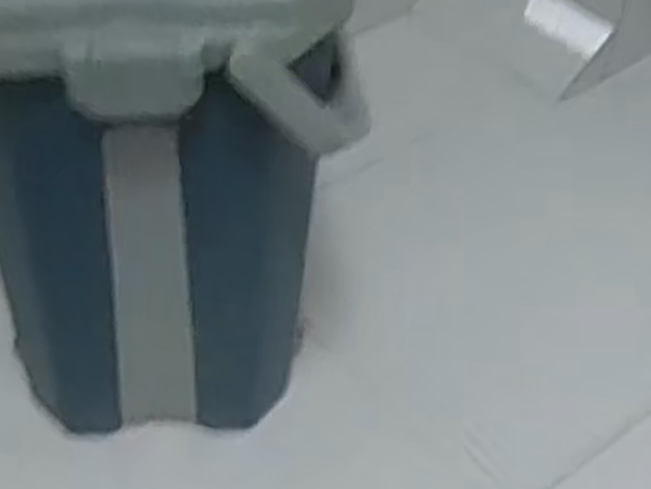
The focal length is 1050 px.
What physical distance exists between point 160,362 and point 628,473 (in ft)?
1.303

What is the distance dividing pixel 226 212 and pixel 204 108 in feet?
0.339

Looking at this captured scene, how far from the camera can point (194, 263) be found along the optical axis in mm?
771

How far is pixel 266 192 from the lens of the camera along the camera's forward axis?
0.765 metres

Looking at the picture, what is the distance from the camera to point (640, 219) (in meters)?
1.443

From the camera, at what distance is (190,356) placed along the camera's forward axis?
2.736ft

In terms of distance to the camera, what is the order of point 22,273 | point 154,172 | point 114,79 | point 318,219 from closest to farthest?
1. point 114,79
2. point 154,172
3. point 22,273
4. point 318,219

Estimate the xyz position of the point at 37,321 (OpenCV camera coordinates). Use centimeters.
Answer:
(-23.1, 6.2, 82.6)

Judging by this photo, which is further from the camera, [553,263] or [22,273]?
[553,263]

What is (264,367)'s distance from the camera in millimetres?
900

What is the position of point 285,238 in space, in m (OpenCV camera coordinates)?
(-0.032, -0.004, 0.812)

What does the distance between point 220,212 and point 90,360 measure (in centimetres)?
19.6

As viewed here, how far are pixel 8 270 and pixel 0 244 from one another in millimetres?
26

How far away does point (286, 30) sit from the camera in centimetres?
62.2

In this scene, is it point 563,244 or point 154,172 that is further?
point 563,244

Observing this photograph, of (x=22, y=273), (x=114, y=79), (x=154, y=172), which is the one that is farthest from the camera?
(x=22, y=273)

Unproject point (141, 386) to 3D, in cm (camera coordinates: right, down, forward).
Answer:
(-15.4, 11.8, 86.4)

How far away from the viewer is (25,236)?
0.759 meters

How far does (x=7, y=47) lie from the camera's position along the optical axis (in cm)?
58.7

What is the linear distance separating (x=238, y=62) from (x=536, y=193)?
88.6cm

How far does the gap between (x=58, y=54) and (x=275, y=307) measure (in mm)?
331

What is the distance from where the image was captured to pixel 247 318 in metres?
0.842

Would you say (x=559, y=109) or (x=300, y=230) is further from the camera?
(x=559, y=109)
